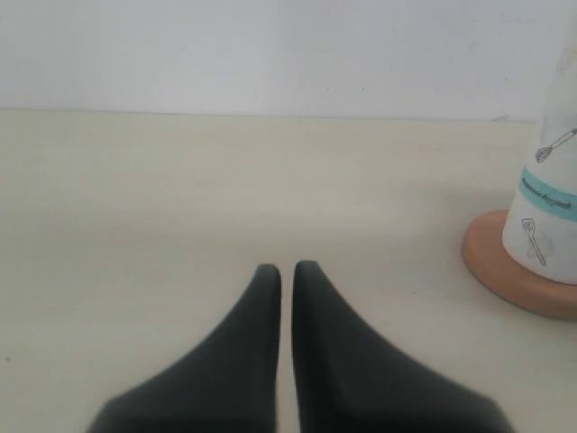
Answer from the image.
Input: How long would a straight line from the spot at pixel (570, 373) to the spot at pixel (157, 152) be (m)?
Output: 0.471 m
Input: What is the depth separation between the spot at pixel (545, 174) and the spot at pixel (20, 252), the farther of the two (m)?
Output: 0.068 m
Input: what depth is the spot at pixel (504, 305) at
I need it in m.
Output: 0.359 m
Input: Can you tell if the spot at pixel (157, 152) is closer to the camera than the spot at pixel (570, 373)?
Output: No
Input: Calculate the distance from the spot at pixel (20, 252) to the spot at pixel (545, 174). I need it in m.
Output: 0.433 m
